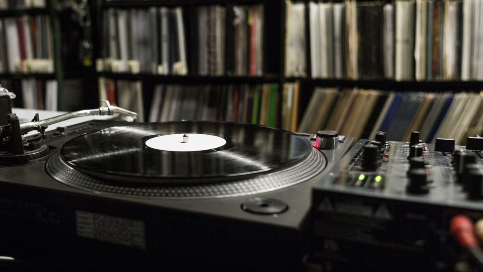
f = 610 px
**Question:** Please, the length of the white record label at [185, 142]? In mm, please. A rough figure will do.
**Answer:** 101 millimeters.

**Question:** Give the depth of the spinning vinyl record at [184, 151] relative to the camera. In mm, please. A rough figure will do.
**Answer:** 713 millimeters.

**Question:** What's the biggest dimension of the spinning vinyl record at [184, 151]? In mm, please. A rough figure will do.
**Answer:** 292 millimeters.

